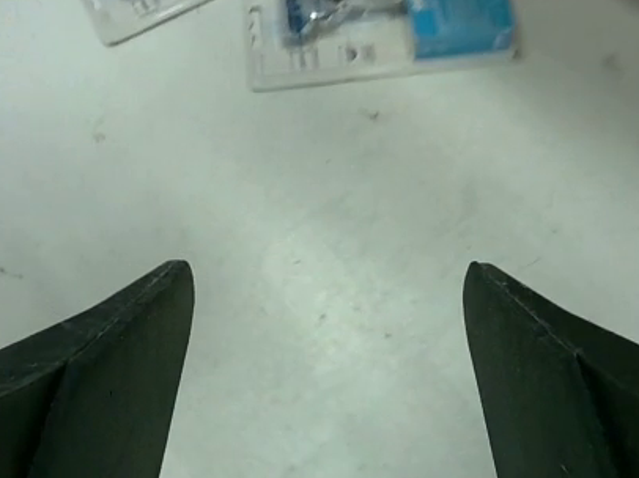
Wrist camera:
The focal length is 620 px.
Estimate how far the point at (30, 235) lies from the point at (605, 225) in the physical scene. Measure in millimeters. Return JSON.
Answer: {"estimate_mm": 361}
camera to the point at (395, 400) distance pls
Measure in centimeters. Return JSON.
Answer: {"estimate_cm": 35.2}
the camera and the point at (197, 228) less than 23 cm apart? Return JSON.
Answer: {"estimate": false}
